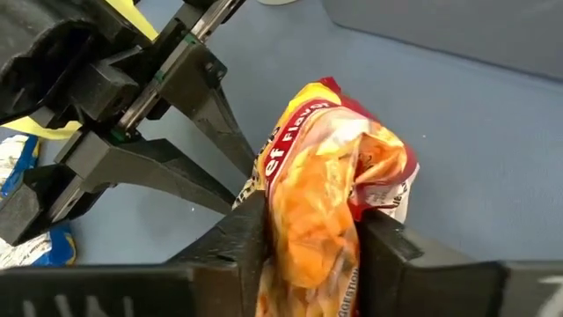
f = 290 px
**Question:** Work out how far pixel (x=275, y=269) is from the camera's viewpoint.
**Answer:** 89 millimetres.

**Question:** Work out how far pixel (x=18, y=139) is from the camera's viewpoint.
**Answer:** 327 millimetres.

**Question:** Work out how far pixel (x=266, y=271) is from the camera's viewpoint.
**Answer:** 91 millimetres.

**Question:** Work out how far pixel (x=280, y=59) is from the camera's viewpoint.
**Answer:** 211 millimetres.

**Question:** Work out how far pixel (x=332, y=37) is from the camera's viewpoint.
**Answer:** 195 millimetres.

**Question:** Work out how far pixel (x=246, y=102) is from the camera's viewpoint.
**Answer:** 210 millimetres.

